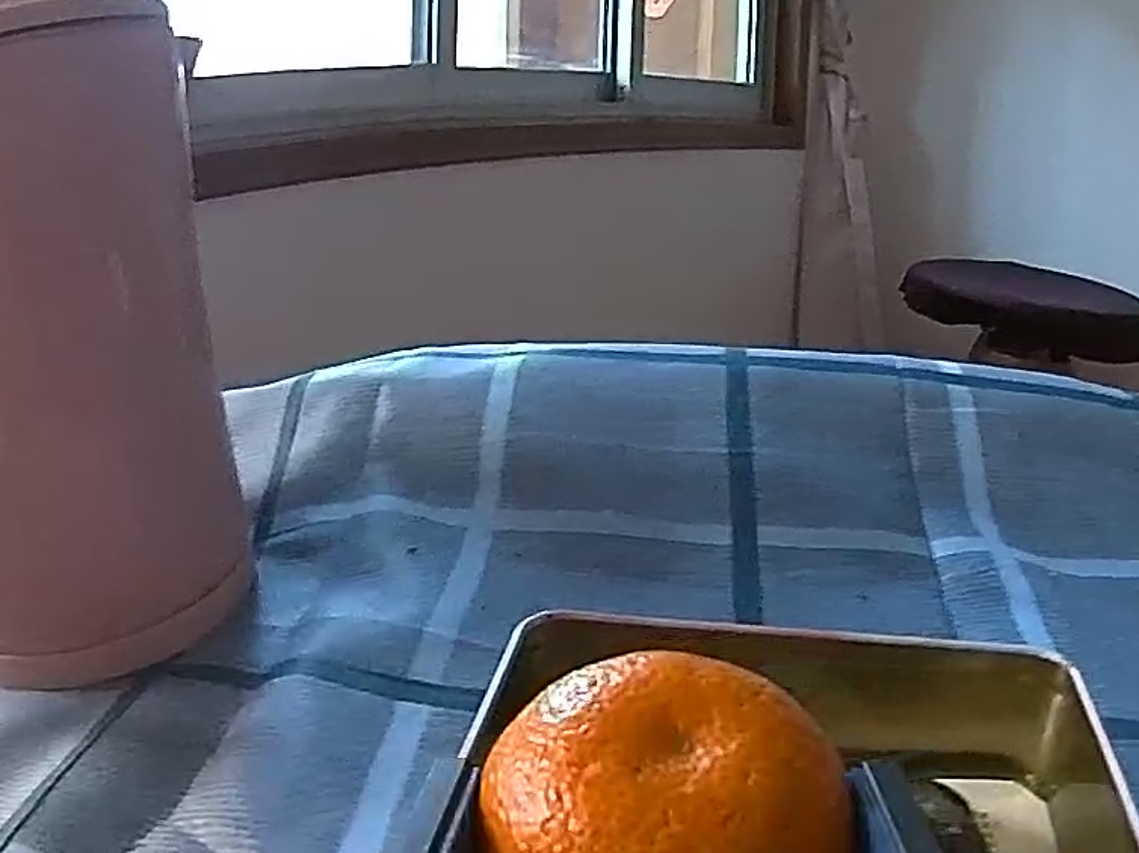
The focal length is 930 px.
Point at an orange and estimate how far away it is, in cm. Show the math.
Location: (660, 799)
Edge pixels: (482, 831), (851, 831)
Size in pixels = 851 - 482 = 369 px
Physical size ≈ 4.3 cm
Distance = focal length × physical size / size in pixels = 930 × 4.3 / 369 = 10.8 cm
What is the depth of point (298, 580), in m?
0.345
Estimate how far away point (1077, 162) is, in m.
2.217
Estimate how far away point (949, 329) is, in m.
2.409
